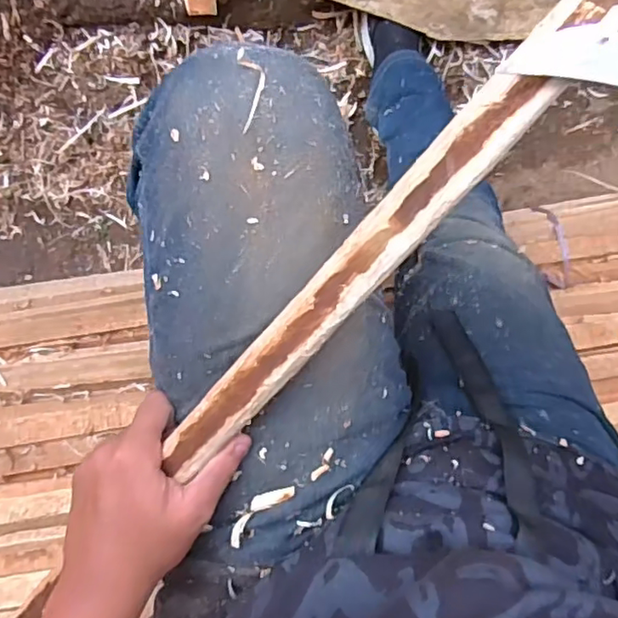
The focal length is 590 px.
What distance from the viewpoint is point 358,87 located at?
3.315ft

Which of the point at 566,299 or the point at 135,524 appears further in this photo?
the point at 566,299

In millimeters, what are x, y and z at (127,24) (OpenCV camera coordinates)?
(-298, -472, 963)

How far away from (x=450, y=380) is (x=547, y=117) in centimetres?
70.1

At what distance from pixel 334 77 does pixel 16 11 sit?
0.527 metres

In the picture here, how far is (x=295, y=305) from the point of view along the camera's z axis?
32.1 cm

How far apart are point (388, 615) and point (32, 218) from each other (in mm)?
928

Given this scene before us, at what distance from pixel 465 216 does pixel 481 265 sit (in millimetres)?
72

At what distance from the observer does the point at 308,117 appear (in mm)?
319

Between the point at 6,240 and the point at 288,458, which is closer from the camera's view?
the point at 288,458

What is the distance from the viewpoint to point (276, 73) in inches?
12.32

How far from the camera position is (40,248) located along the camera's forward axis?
99.1 centimetres

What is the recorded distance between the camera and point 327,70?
3.320ft

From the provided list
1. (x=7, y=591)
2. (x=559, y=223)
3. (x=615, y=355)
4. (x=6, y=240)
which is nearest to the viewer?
(x=7, y=591)

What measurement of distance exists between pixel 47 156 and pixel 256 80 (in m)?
0.860

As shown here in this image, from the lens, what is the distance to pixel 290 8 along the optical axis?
938 mm

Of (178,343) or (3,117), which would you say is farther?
(3,117)

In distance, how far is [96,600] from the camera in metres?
0.357

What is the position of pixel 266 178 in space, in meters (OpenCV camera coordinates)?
(-0.022, -0.071, 0.314)

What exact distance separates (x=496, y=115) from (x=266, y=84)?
12.3 centimetres

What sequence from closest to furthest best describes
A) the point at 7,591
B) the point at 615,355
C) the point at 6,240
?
the point at 7,591 → the point at 615,355 → the point at 6,240

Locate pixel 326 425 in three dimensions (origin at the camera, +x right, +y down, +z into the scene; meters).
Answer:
(0.012, 0.072, 0.376)

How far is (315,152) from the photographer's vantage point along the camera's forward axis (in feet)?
1.061
